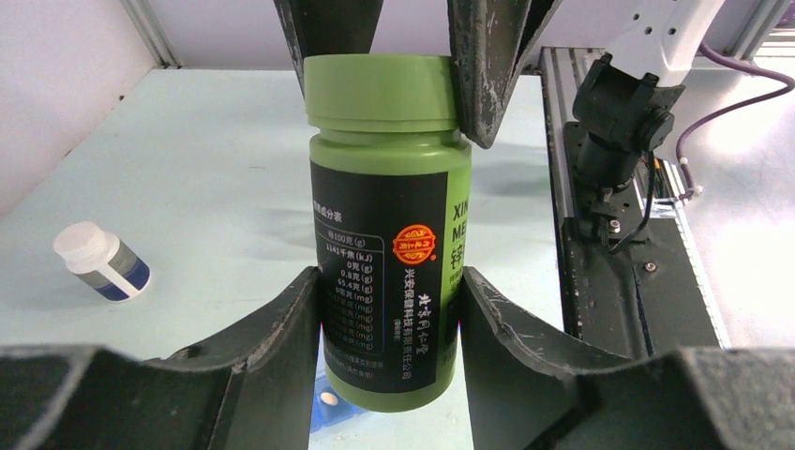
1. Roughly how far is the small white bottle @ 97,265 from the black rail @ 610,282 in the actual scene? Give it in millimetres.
Just about 506 mm.
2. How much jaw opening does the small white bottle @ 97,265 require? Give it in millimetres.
53 mm, roughly.
